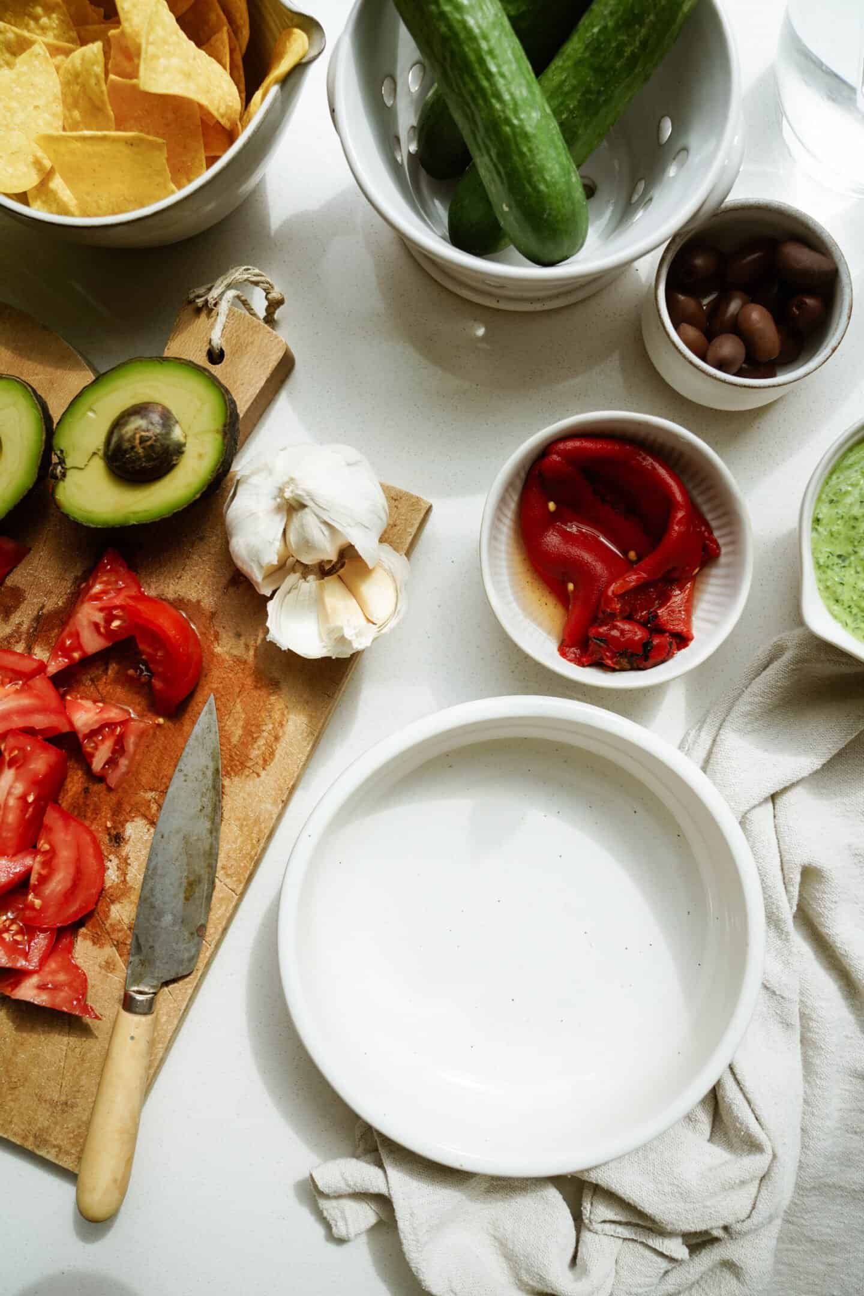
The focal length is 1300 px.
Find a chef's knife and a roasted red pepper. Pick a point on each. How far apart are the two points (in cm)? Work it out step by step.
Chef's knife: pixel (154, 959), depth ≈ 54.9 cm
Roasted red pepper: pixel (615, 548), depth ≈ 56.1 cm
Gap in the image plane ≈ 26.2 cm
Depth gap = 56.1 - 54.9 = 1.2 cm
Distance = √(gap in the image plane² + depth gap²) = √(26.2² + 1.2²) = 26.2 cm
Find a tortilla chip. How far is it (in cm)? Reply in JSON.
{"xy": [110, 168], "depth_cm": 51.9}
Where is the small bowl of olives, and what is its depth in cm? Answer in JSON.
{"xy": [746, 305], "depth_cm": 54.4}
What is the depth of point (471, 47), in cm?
47.2
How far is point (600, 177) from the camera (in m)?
0.580
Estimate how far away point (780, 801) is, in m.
0.567
